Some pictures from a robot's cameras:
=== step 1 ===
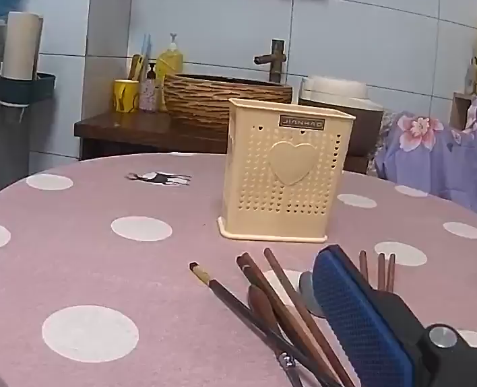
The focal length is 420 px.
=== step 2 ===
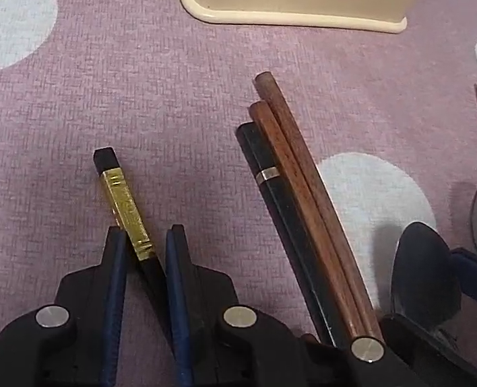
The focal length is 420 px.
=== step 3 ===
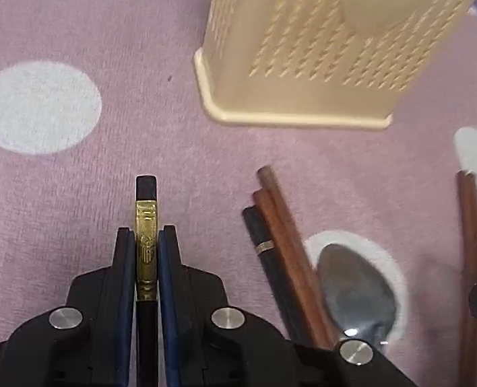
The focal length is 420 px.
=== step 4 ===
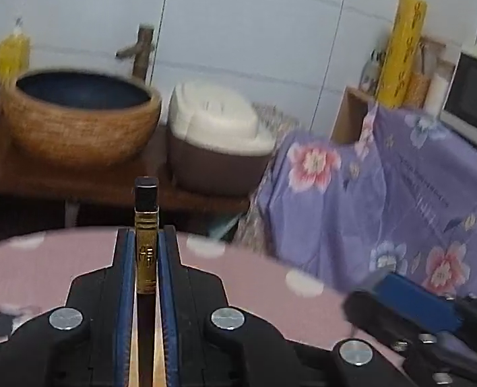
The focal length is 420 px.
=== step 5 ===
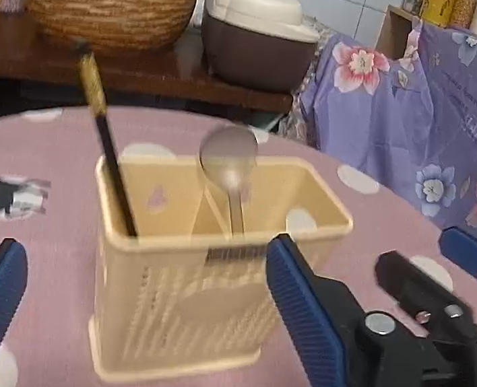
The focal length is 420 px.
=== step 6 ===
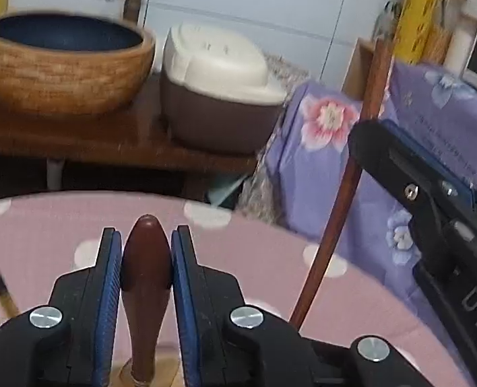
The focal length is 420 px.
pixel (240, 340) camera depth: 8.0 cm
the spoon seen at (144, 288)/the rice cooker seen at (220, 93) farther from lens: the rice cooker
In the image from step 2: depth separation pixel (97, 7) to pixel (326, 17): 2.9 cm
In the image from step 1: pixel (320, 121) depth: 45.0 cm
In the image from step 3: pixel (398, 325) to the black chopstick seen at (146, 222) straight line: 14.3 cm
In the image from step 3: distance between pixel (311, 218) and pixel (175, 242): 11.5 cm
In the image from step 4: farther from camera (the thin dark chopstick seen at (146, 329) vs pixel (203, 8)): pixel (203, 8)
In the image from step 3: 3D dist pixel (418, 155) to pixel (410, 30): 9.5 cm
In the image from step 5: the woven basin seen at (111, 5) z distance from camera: 66.7 cm
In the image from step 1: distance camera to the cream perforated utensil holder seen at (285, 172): 46.5 cm
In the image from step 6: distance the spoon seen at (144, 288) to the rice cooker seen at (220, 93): 59.4 cm
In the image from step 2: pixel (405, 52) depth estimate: 20.8 cm
